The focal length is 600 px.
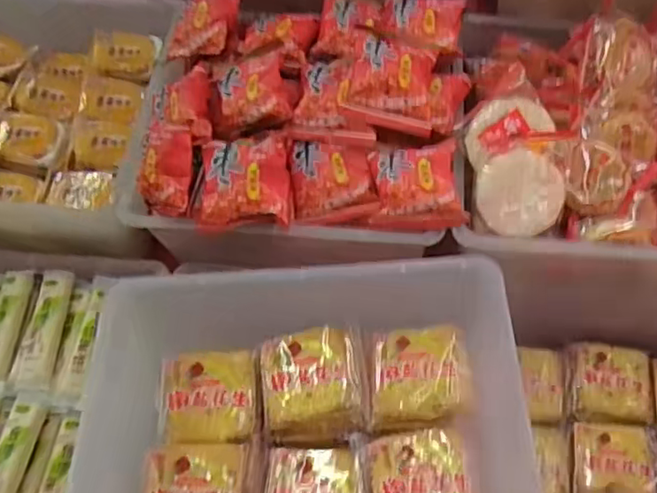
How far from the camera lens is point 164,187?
533 mm

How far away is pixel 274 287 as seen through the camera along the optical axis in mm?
462

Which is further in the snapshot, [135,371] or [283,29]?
[283,29]

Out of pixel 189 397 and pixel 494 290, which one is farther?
pixel 189 397

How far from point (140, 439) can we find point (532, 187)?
0.378 metres

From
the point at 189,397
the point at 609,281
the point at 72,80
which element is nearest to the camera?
the point at 189,397

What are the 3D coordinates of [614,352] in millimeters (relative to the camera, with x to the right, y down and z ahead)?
(302, 112, 620)

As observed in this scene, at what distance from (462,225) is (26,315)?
454mm

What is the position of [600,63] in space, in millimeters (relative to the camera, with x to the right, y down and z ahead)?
(267, -180, 581)

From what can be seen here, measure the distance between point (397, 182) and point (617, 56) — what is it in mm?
271

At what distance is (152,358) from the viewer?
47.8cm

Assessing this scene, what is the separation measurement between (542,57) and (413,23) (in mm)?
148

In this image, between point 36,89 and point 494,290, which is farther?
point 36,89

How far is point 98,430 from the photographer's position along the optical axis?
40.7 centimetres

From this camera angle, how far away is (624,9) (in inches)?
24.31

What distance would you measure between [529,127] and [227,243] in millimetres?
302

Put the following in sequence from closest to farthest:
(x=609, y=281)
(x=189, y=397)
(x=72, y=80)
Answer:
(x=189, y=397) → (x=609, y=281) → (x=72, y=80)

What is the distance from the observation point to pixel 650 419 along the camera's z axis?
0.584 meters

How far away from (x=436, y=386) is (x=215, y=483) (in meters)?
0.180

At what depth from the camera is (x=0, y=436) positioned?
57.1cm

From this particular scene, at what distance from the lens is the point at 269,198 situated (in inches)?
20.35

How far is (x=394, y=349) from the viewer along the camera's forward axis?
0.484 metres

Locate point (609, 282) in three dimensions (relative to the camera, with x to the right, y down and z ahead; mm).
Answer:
(304, 39, 634)
